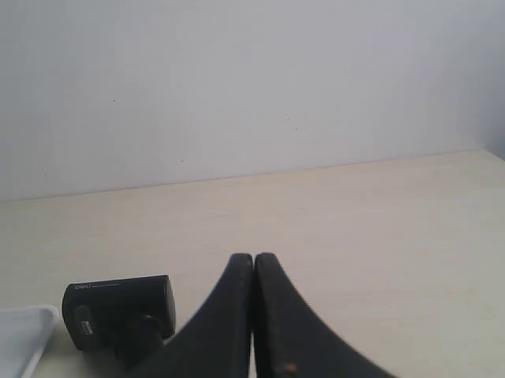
Question: Which is closer to your fingertips, the tray near [20, 339] or the scanner near [119, 311]? Reply in plain English.
Answer: Comparing distances from the fingertips to the tray near [20, 339] and to the scanner near [119, 311], the shorter one belongs to the scanner.

